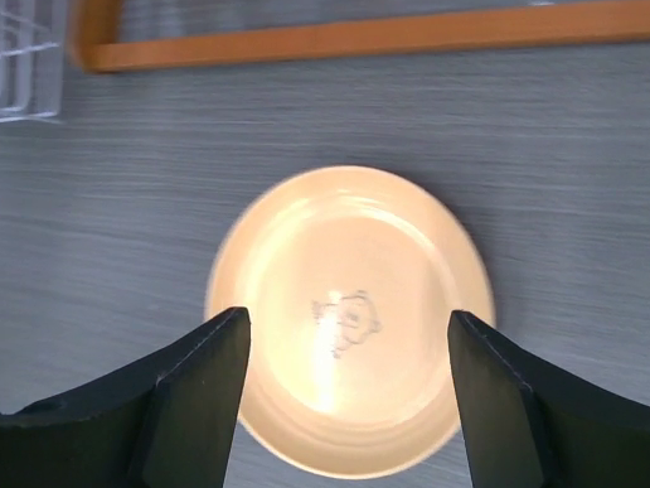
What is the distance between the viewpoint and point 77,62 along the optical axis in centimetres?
42.9

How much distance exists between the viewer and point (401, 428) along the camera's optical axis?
305 mm

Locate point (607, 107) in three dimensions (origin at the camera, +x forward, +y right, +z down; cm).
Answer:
(27.6, 16.3, -7.9)

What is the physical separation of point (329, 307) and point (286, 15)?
21.8 cm

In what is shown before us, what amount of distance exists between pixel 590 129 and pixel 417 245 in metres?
0.12

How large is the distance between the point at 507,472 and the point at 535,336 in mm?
215

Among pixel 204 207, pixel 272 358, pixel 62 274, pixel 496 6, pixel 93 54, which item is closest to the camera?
pixel 496 6

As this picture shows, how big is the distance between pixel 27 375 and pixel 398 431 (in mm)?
370

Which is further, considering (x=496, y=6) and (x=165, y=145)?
(x=165, y=145)

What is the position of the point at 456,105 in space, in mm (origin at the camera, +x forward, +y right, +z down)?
(315, 85, -89)

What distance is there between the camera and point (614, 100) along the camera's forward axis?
274 mm

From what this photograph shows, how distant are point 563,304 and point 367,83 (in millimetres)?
194

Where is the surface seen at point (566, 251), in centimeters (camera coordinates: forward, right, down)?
(28.0, 14.1, 0.4)

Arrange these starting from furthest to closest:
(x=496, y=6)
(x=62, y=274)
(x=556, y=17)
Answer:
(x=62, y=274) > (x=496, y=6) > (x=556, y=17)

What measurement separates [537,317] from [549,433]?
23.4 cm

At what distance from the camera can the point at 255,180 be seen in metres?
0.38

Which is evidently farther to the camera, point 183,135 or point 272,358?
point 183,135

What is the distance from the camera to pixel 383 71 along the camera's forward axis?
1.112 feet

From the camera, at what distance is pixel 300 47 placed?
1.130 ft

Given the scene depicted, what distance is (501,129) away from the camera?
30.1cm

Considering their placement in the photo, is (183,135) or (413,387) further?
(183,135)

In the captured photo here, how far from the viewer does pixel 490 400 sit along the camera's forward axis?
10.2 cm

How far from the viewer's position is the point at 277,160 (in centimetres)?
37.1
